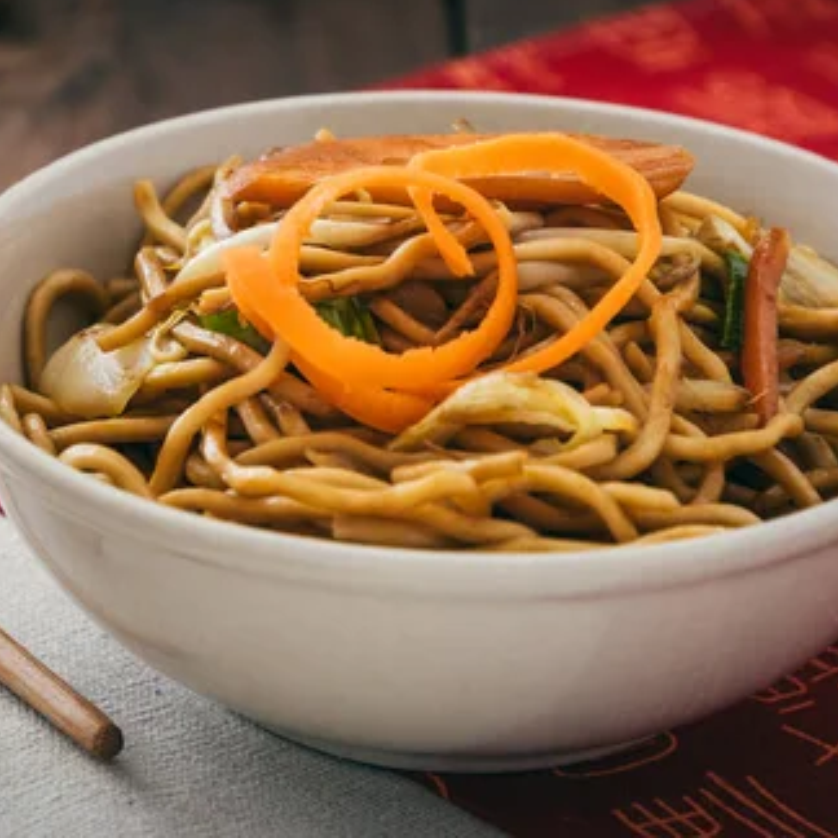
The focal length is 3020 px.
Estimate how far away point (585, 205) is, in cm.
45.4
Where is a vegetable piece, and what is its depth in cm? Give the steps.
Pixel: (399, 148)
Edge pixels: (218, 190), (694, 164)
Size in pixels = √((694 - 218)² + (190 - 164)²) = 477 px
True size ≈ 7.1 cm
Distance from the camera = focal length × true size / size in pixels = 3020 × 7.1 / 477 = 45.0 cm
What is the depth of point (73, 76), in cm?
66.7
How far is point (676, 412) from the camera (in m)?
0.437
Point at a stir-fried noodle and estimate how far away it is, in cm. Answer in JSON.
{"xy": [500, 430], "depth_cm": 43.0}
